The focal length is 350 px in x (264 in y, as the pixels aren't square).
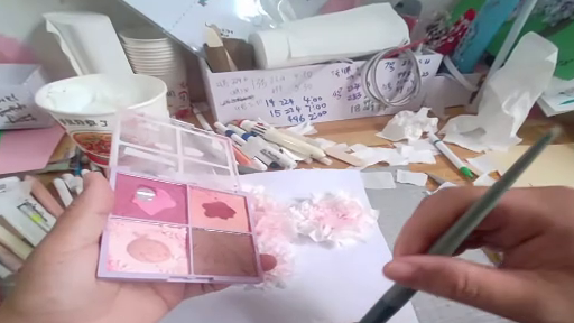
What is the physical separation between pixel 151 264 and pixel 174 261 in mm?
13

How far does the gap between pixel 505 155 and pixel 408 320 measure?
1.128ft

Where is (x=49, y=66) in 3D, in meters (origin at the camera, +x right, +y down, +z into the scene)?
(-0.310, -0.155, 0.535)

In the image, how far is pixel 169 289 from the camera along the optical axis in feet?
0.68

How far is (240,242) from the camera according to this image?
22.2cm

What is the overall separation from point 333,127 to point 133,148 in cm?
32.7

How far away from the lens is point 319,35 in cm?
46.4

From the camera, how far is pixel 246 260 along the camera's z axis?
0.21 metres

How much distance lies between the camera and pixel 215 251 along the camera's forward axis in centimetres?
20.5

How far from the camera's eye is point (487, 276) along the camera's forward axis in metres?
0.11

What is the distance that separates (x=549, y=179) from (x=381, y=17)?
32.4 centimetres

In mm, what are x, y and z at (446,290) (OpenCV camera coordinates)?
(57, 60, 111)

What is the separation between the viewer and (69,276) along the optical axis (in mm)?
153

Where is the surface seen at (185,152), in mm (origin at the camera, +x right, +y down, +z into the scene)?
(-79, -7, 290)

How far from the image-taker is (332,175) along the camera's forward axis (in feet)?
1.30

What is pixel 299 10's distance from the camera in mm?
567
